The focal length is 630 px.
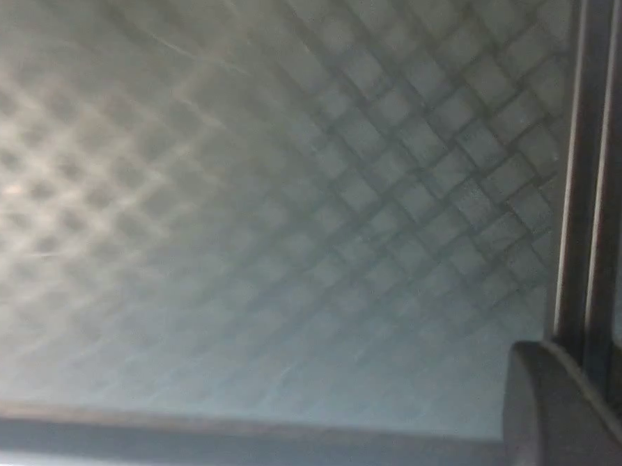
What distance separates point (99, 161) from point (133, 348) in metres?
0.056

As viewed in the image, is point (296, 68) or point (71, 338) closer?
point (296, 68)

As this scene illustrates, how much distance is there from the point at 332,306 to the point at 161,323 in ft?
0.166

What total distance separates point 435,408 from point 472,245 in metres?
0.051

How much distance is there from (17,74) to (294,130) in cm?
7.4

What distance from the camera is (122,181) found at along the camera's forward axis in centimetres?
17.5

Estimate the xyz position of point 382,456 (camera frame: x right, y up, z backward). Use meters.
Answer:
(0.021, -0.067, -0.188)

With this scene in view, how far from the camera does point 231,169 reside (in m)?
0.171

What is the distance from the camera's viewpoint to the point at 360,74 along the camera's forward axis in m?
0.161

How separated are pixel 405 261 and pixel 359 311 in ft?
0.065

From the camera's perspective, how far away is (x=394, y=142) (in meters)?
0.166

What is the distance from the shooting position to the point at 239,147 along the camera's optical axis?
17.0 cm

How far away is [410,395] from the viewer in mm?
186

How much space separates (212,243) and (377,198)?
0.048 metres

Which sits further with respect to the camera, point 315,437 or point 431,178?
point 315,437

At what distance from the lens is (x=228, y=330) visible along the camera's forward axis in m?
0.185

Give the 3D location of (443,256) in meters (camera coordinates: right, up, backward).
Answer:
(0.037, -0.006, -0.174)

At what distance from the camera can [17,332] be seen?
0.191 m

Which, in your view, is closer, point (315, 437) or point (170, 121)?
point (170, 121)

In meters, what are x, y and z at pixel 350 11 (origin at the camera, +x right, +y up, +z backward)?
(0.010, 0.055, -0.157)

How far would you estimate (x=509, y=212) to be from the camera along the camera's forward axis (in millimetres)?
169
